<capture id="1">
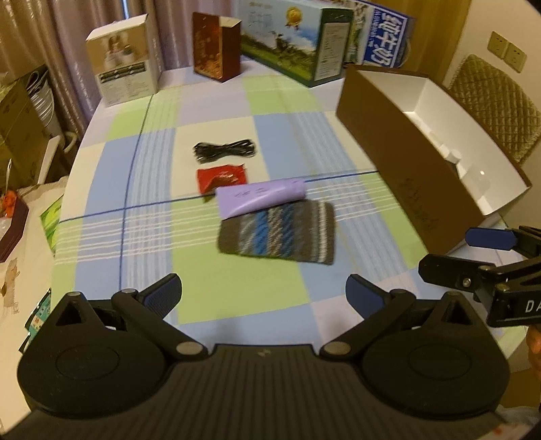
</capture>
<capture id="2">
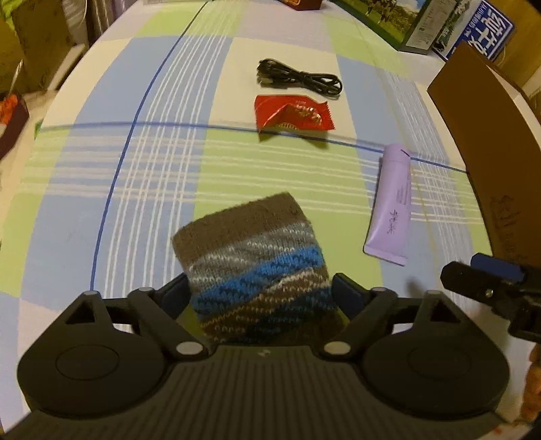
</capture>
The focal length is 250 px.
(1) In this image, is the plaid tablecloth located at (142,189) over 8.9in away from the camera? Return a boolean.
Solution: False
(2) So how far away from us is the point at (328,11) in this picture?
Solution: 14.8in
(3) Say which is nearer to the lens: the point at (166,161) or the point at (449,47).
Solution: The point at (166,161)
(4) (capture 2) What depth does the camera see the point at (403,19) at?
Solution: 11.7in
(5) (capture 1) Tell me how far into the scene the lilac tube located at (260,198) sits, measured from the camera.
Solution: 11.9in
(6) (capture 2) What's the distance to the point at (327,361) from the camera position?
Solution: 2.2in
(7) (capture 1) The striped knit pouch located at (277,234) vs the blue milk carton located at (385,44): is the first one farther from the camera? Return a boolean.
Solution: False
